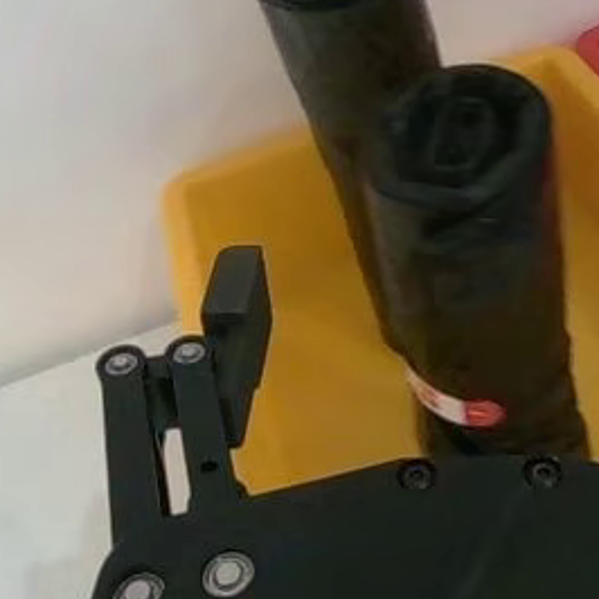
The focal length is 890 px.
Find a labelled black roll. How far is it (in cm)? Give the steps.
Pixel: (462, 149)
Edges: (384, 275), (561, 255)
Span in pixels = √((561 − 384)² + (275 − 255)²) = 178 px
Actual span ≈ 3.9 cm
Distance from the camera = focal length × actual span ÷ span in pixels = 890 × 3.9 ÷ 178 = 19.5 cm
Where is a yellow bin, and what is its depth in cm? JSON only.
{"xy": [332, 406], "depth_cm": 34.0}
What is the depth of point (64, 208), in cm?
35.8
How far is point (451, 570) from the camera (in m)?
0.105
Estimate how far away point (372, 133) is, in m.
0.195
